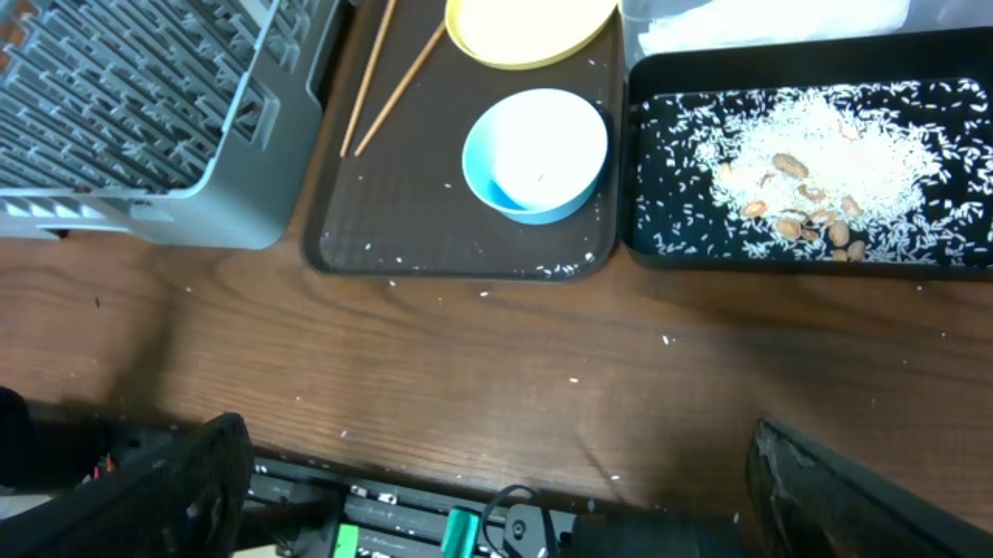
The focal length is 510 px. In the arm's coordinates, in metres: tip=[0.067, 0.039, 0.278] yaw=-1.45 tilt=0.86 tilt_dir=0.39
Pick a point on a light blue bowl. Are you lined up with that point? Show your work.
Light blue bowl: pixel (536, 141)
Going straight down, the gripper lands at: (612, 479)
Gap right in the picture ≈ -0.044 m
Gap up in the picture ≈ 0.280 m
Picture right, in the arm's axes = (cos(yaw), sin(yaw)) = (cos(-1.45), sin(-1.45)) = (0.121, -0.993)
Picture up, in the arm's axes = (-sin(yaw), cos(yaw)) = (0.993, 0.121)
Move = gap right * picture right + gap up * picture up = -0.044 * (0.121, -0.993) + 0.280 * (0.993, 0.121) = (0.273, 0.078) m
New position = tip + move = (0.067, 0.039) + (0.273, 0.078) = (0.340, 0.117) m
Length of the move = sqrt(0.273^2 + 0.078^2) = 0.284 m
Lined up (within 0.02 m)? 0.284 >= 0.02, so no
